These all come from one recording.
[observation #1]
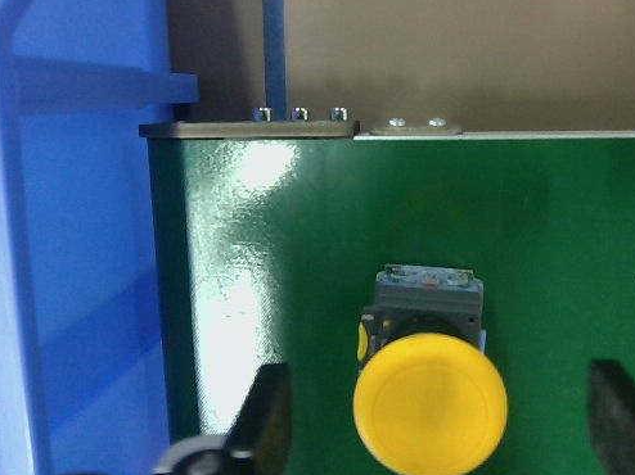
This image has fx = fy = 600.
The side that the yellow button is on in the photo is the right.
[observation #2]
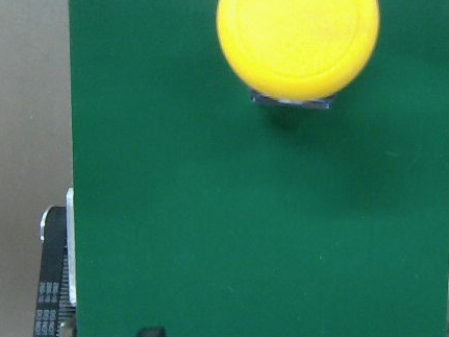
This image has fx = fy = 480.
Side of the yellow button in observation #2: right.
